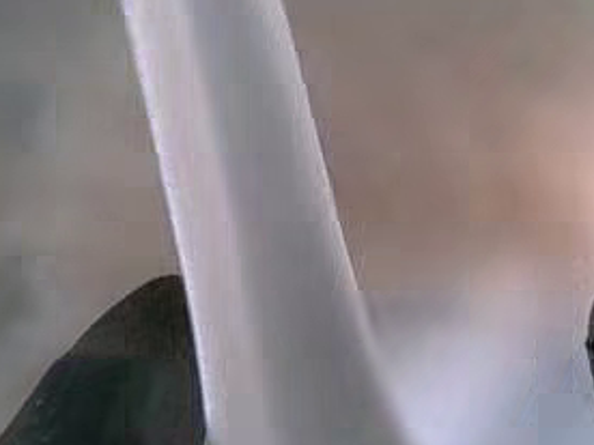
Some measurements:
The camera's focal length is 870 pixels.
Tell me how far into the scene pixel (162,327) sits, measured from the camera. A rough figure will do.
=> approximately 9 cm
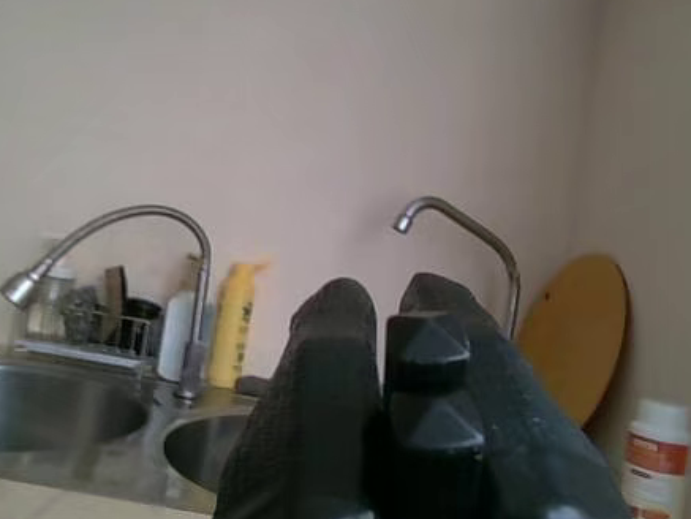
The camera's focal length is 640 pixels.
Tell me how far into the scene pixel (70,222) sits, measured from the camera. A rough figure will do.
=> approximately 99 cm
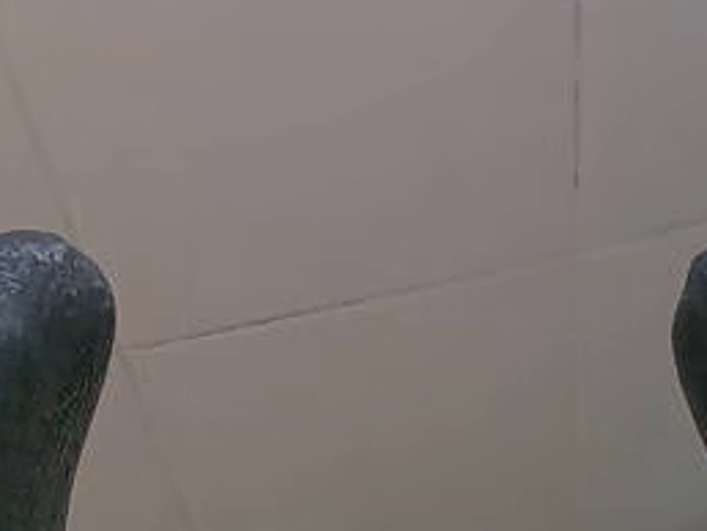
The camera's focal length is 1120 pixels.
Tell me how far into the scene pixel (283,61) sits, measured from the camera. A rough figure will do.
=> approximately 38 cm
